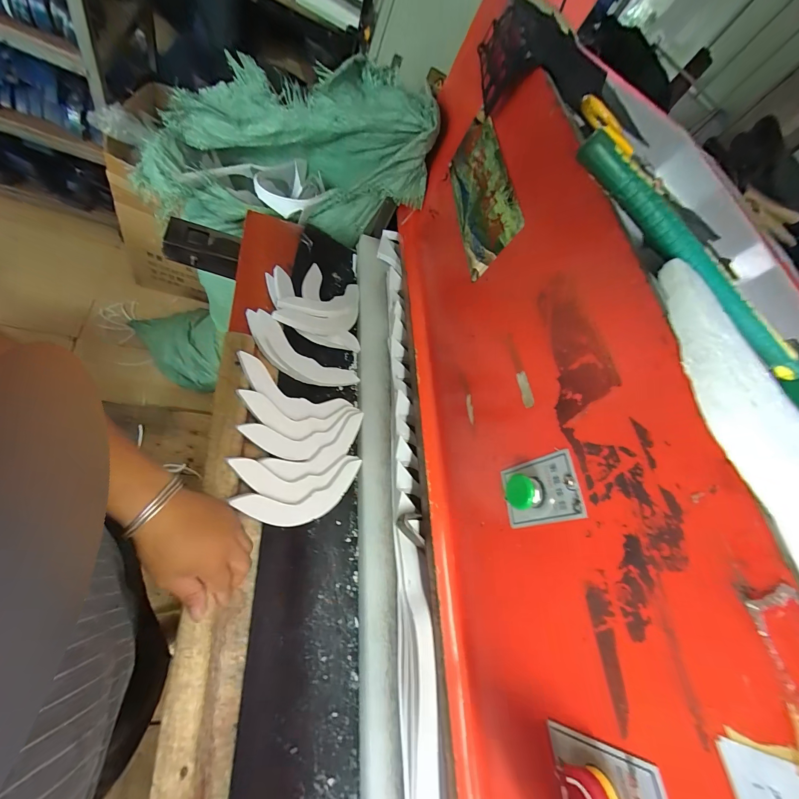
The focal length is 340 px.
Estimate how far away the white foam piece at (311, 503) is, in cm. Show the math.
Edges: (230, 505), (360, 460)
Physical span ≈ 19.1 cm
Span in the image = √((360 − 230)² + (505 − 460)²) = 138 px
Distance from the camera = focal length × physical span / span in the image = 340 × 19.1 / 138 = 47.1 cm
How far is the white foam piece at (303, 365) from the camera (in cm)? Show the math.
Edges: (246, 312), (354, 385)
Physical span ≈ 21.4 cm
Span in the image = √((354 − 246)² + (385 − 312)²) = 130 px
Distance from the camera = focal length × physical span / span in the image = 340 × 21.4 / 130 = 56.0 cm
